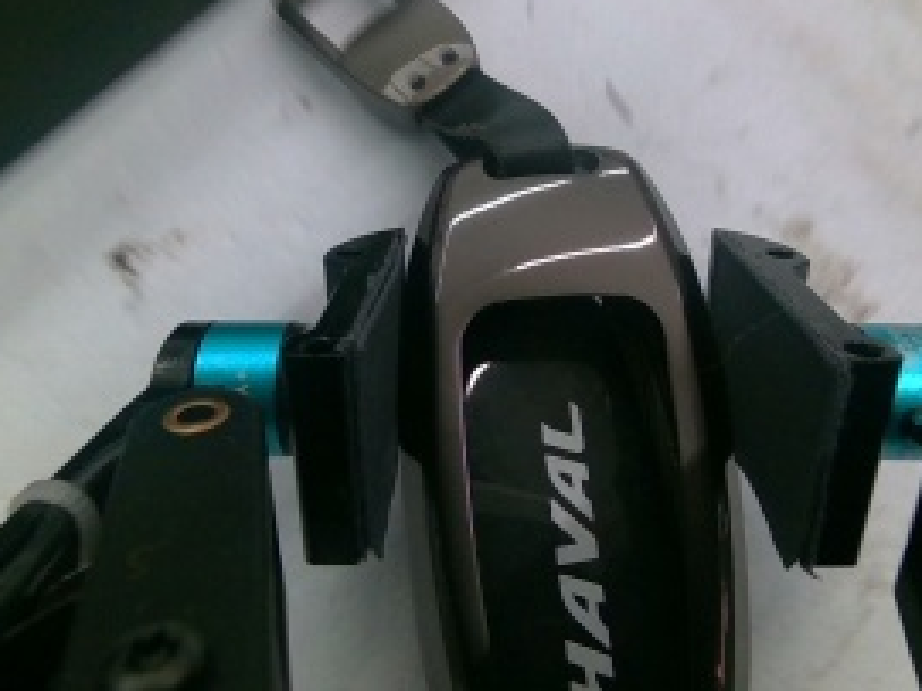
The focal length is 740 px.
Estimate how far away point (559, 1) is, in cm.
14.2
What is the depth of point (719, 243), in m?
0.098
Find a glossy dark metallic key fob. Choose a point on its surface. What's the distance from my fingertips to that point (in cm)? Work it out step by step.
Where the fingertips would meet: pixel (556, 331), depth ≈ 11.4 cm
Glossy dark metallic key fob: pixel (569, 512), depth ≈ 8.8 cm
Forward = object depth - fingertip depth = 8.8 - 11.4 = -2.6 cm
Right of the fingertips ≈ -0.1 cm
Down from the fingertips ≈ 2.0 cm
Total distance = √(forward² + right² + down²) = √((-2.6)² + (-0.1)² + 2.0²) = 3.3 cm
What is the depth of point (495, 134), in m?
0.102
